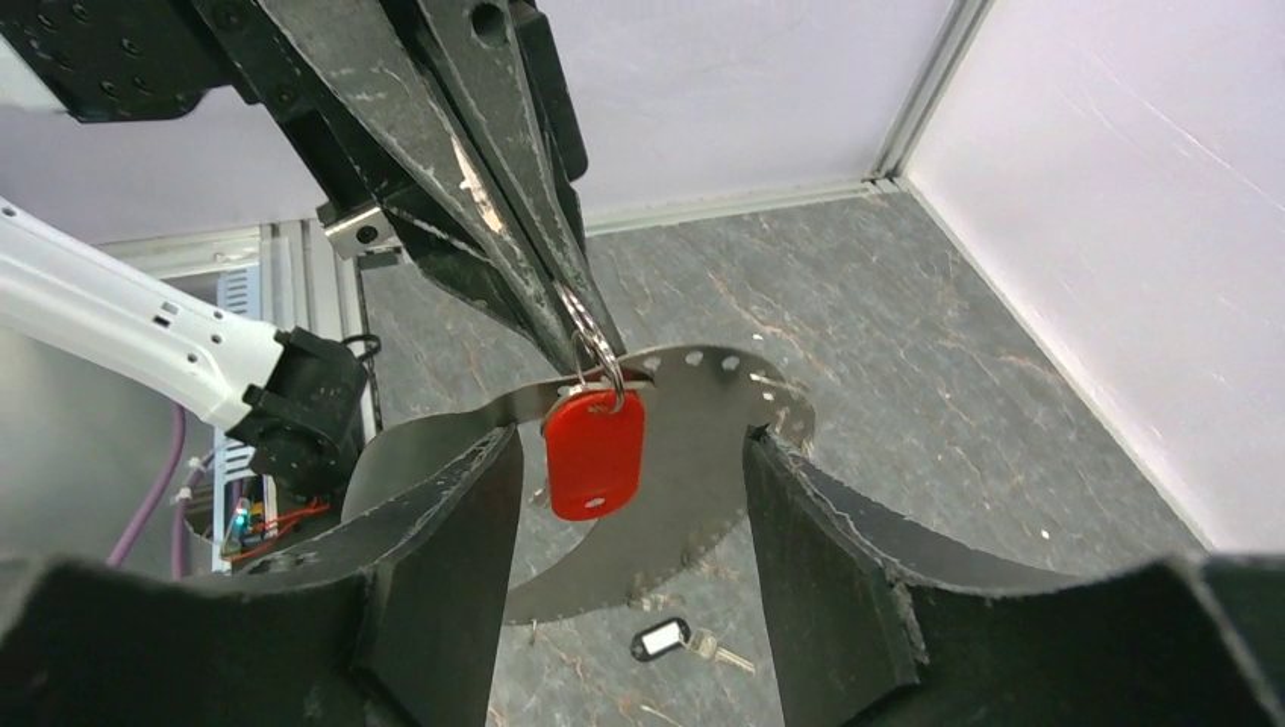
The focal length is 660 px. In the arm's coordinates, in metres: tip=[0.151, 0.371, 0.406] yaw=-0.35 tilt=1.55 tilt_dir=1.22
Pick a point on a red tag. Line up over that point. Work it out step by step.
Red tag: at (591, 435)
Where the gripper would land: (632, 439)
Offset right in the picture ≈ -0.010 m
Offset up in the picture ≈ -0.006 m
Picture right, in the arm's axes = (cos(yaw), sin(yaw)) = (cos(-0.35), sin(-0.35)) = (0.939, -0.343)
Picture up, in the arm's axes = (-sin(yaw), cos(yaw)) = (0.343, 0.939)
Move = offset right * picture right + offset up * picture up = -0.010 * (0.939, -0.343) + (-0.006) * (0.343, 0.939) = (-0.011, -0.002) m
Goal = tip + move = (0.151, 0.371) + (-0.011, -0.002) = (0.140, 0.369) m
Distance to move = sqrt((-0.011)^2 + (-0.002)^2) = 0.011 m
Lined up before moving (within 0.02 m)? 0.011 < 0.02, so yes
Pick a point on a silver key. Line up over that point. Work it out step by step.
Silver key: at (702, 644)
Where the gripper would land: (632, 439)
Offset right in the picture ≈ 0.100 m
Offset up in the picture ≈ 0.060 m, ignoring height (the point only appears below the landing spot because of the viewpoint)
Picture right, in the arm's axes = (cos(yaw), sin(yaw)) = (cos(-0.35), sin(-0.35)) = (0.939, -0.343)
Picture up, in the arm's axes = (-sin(yaw), cos(yaw)) = (0.343, 0.939)
Move = offset right * picture right + offset up * picture up = 0.100 * (0.939, -0.343) + 0.060 * (0.343, 0.939) = (0.114, 0.022) m
Goal = tip + move = (0.151, 0.371) + (0.114, 0.022) = (0.265, 0.393) m
Distance to move = sqrt(0.114^2 + 0.022^2) = 0.116 m
Lined up before moving (within 0.02 m)? 0.116 >= 0.02, so no
